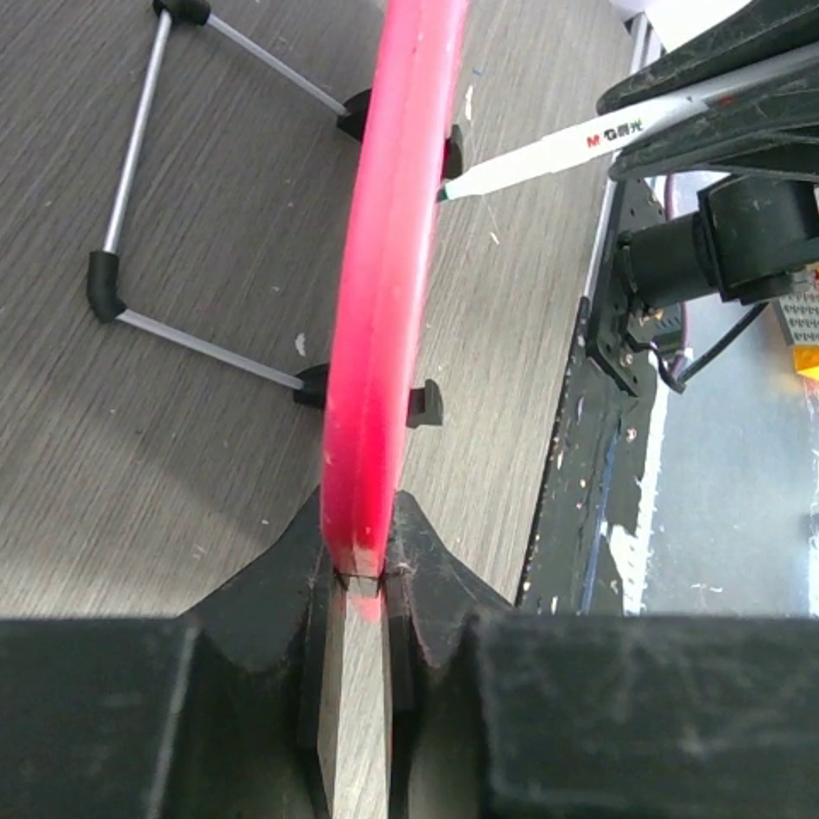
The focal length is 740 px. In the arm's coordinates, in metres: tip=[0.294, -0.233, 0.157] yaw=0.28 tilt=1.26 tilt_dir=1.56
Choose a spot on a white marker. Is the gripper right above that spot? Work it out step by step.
White marker: at (604, 135)
Where the gripper would land: (82, 551)
Offset right in the image: about 0.062 m
Offset up in the image: about 0.102 m
Image right, in the arm's axes = (cos(yaw), sin(yaw)) = (cos(0.28), sin(0.28)) = (0.961, 0.276)
Image up, in the arm's axes = (-sin(yaw), cos(yaw)) = (-0.276, 0.961)
Move = offset right * image right + offset up * image up = 0.062 * (0.961, 0.276) + 0.102 * (-0.276, 0.961) = (0.031, 0.115) m
Goal = tip + move = (0.294, -0.233) + (0.031, 0.115) = (0.325, -0.118) m
Distance to move = sqrt(0.031^2 + 0.115^2) = 0.119 m
Lined up (within 0.02 m)? 0.119 >= 0.02, so no
